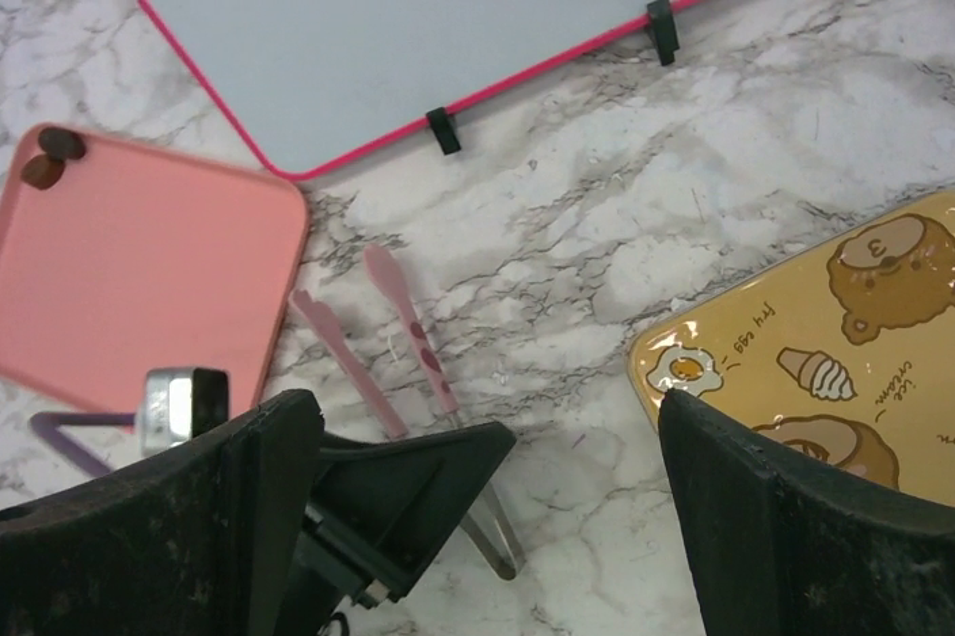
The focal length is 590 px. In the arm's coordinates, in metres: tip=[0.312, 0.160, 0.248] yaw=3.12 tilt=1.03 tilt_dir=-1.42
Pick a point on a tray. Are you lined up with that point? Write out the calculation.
Tray: at (143, 256)
Spot straight below the gripper: (605, 405)
Error right in the picture ≈ -0.367 m
Error up in the picture ≈ 0.123 m
Picture right, in the arm's axes = (cos(yaw), sin(yaw)) = (cos(3.12), sin(3.12)) = (-1.000, 0.022)
Picture up, in the arm's axes = (-sin(yaw), cos(yaw)) = (-0.022, -1.000)
Move = error right × picture right + error up × picture up = -0.367 × (-1.000, 0.022) + 0.123 × (-0.022, -1.000) = (0.364, -0.131) m
Target = tip + move = (0.312, 0.160) + (0.364, -0.131) = (0.676, 0.029) m
Length of the move = √(0.364² + (-0.131)²) = 0.387 m
Lined up (within 0.02 m)? 0.387 ≥ 0.02, so no
